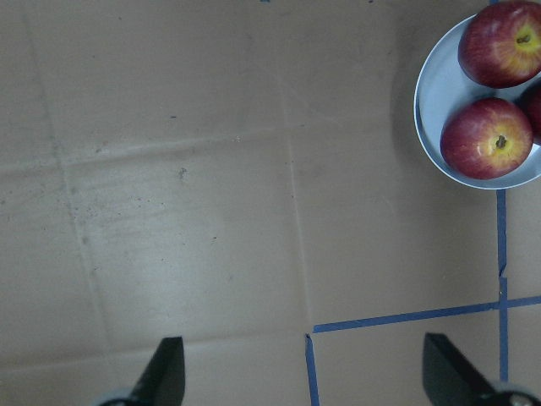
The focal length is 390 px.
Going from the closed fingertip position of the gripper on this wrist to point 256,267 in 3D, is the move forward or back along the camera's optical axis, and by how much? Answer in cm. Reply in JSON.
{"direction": "forward", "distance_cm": 29.8}

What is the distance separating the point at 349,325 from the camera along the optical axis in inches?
18.58

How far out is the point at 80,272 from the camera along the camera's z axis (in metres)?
0.457

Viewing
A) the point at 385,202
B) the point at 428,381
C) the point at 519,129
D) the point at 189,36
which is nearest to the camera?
the point at 428,381

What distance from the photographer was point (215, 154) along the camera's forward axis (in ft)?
1.423

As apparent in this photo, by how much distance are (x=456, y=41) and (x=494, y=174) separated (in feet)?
0.461

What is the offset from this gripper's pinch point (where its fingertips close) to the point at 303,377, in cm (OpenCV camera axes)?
(2.7, 15.6, 32.4)

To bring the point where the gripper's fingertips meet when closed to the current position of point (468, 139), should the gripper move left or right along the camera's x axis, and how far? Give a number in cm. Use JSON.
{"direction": "right", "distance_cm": 17.5}

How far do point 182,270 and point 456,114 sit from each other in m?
0.341

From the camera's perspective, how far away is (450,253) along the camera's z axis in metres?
0.457

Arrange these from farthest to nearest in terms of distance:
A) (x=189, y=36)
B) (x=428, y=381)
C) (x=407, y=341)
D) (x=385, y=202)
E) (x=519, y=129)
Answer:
(x=407, y=341)
(x=385, y=202)
(x=189, y=36)
(x=519, y=129)
(x=428, y=381)

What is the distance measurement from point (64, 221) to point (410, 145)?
1.306 ft

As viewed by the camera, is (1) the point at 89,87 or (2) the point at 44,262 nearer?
(1) the point at 89,87

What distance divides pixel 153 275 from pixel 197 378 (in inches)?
5.58

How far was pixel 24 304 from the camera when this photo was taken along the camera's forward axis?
1.520 ft

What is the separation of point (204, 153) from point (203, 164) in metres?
0.012

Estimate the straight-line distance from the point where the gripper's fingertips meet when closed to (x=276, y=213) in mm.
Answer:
290

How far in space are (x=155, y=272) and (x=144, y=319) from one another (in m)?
0.060

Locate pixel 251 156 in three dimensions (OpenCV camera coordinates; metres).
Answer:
(-0.022, -0.053, 0.435)

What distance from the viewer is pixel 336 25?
0.410 meters

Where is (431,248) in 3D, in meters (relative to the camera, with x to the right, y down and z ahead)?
(0.186, 0.051, 0.455)

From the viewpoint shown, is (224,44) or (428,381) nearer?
(428,381)

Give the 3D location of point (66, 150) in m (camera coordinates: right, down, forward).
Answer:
(-0.226, -0.059, 0.432)

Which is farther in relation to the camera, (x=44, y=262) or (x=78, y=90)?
(x=44, y=262)

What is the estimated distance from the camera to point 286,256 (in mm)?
456

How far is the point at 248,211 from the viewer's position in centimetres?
44.6

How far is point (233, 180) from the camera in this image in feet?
1.441
